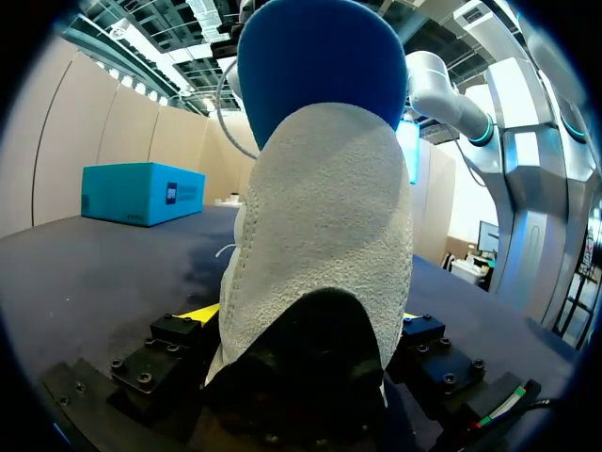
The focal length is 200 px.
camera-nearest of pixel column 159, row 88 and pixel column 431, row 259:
Pixel column 431, row 259.
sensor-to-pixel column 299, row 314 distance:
5.5cm.
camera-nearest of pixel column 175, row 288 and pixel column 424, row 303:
Pixel column 175, row 288.
